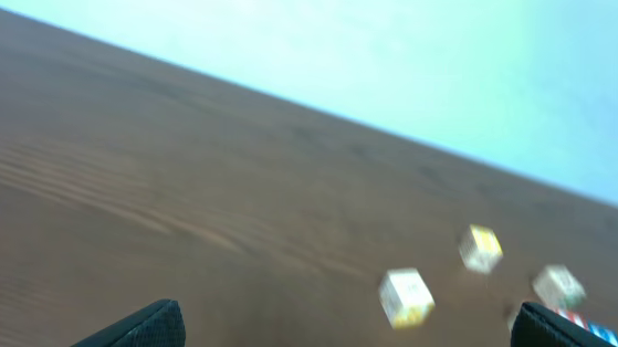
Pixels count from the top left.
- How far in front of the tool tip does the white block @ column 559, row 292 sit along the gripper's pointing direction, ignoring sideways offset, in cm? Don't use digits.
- twenty-one centimetres
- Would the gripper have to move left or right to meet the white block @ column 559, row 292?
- right
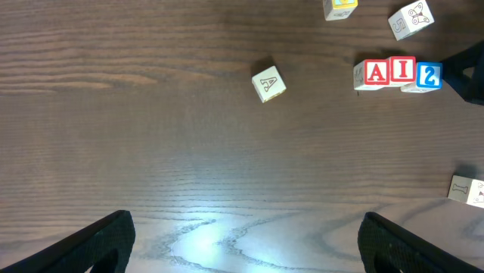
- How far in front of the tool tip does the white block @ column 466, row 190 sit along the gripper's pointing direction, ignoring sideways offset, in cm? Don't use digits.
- sixteen centimetres
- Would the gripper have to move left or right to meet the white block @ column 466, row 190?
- right
